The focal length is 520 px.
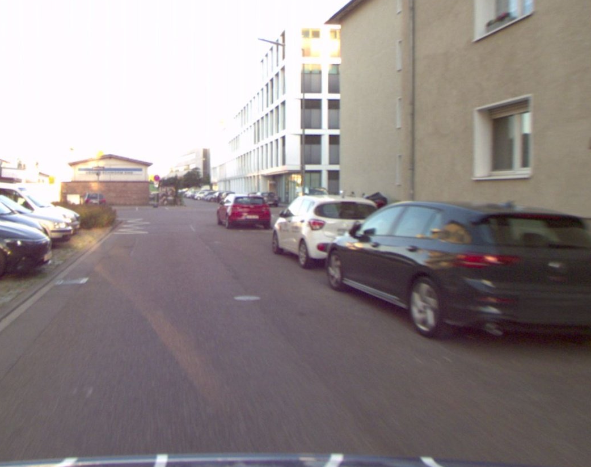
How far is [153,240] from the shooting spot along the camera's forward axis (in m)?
17.1

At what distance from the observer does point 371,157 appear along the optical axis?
29.6m

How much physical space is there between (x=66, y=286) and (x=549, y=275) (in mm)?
7187

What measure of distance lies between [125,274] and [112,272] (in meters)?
0.51

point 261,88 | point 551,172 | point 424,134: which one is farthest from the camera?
point 261,88

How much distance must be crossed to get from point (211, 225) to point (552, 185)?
15922 mm

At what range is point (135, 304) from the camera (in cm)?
741

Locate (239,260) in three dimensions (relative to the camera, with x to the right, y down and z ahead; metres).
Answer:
(-1.52, 0.67, 12.75)

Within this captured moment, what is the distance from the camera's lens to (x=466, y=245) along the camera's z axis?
19.1ft

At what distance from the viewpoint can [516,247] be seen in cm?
558

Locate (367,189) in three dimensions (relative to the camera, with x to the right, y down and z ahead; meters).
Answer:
(3.43, -2.46, 30.05)

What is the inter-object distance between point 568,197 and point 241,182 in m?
70.4

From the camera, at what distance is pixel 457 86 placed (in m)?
13.3

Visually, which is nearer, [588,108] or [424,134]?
[588,108]

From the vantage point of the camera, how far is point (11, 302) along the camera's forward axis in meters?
7.18

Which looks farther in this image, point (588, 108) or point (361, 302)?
point (588, 108)

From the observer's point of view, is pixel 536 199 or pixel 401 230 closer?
pixel 401 230

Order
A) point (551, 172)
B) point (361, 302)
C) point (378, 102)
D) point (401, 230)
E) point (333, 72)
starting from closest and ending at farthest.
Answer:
point (401, 230)
point (361, 302)
point (551, 172)
point (378, 102)
point (333, 72)

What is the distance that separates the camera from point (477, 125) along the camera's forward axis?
1266 cm

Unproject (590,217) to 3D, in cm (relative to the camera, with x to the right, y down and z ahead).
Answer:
(446, -30, 982)

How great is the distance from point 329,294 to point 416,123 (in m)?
7.66

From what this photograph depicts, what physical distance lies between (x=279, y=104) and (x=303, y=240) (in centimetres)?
4618

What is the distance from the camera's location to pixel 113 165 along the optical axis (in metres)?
45.1
